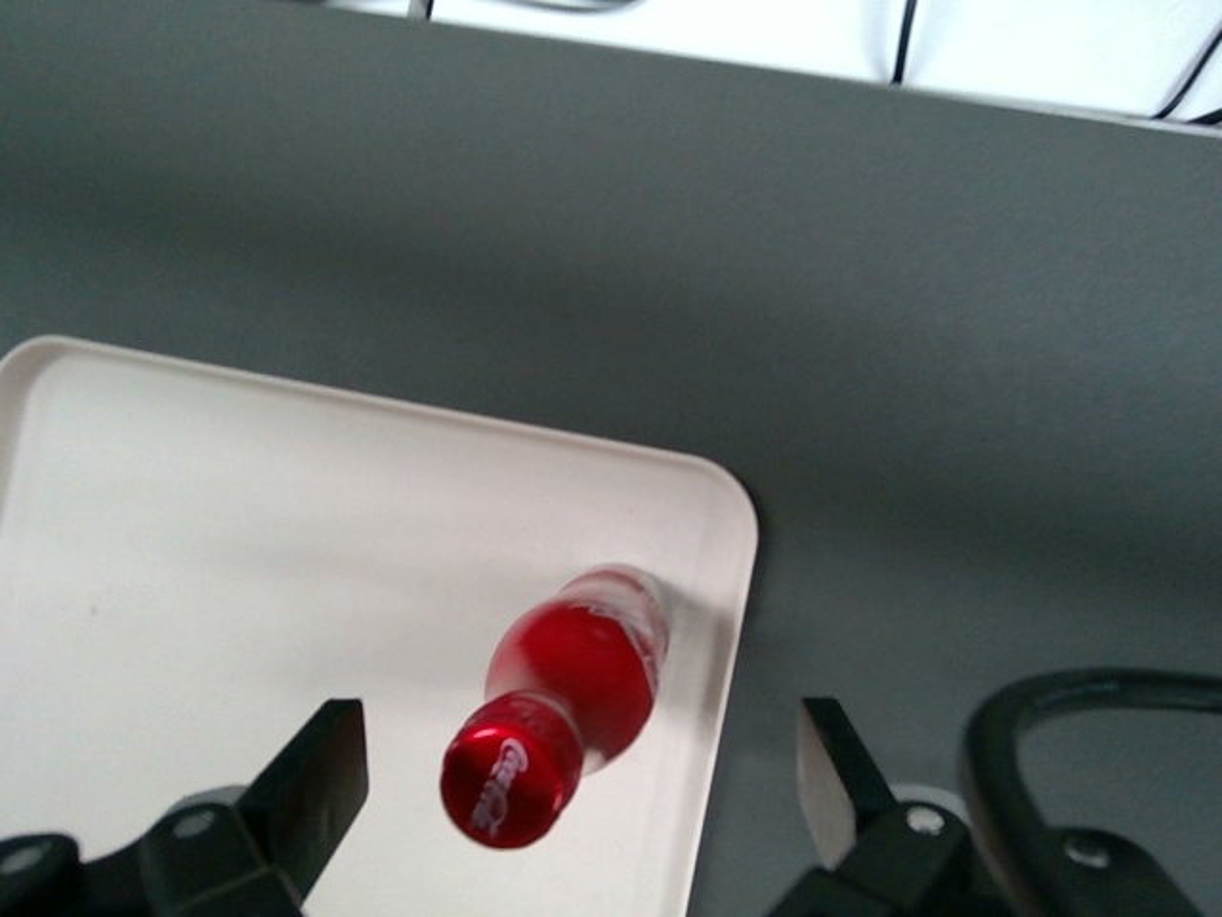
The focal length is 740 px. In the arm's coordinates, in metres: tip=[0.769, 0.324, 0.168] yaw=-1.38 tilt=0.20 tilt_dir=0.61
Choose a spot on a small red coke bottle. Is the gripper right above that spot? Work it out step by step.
Small red coke bottle: pixel (569, 686)
Spot straight below the gripper: (603, 656)
Error right in the picture: about -0.007 m
Error up in the picture: about -0.007 m
Picture right, in the arm's axes = (cos(yaw), sin(yaw)) = (cos(-1.38), sin(-1.38)) = (0.190, -0.982)
Picture up, in the arm's axes = (-sin(yaw), cos(yaw)) = (0.982, 0.190)
Move = error right * picture right + error up * picture up = -0.007 * (0.190, -0.982) + (-0.007) * (0.982, 0.190) = (-0.008, 0.006) m
Goal = tip + move = (0.769, 0.324) + (-0.008, 0.006) = (0.761, 0.330) m
Distance to move = sqrt((-0.008)^2 + 0.006^2) = 0.010 m
Lined up (within 0.02 m)? 0.010 < 0.02, so yes
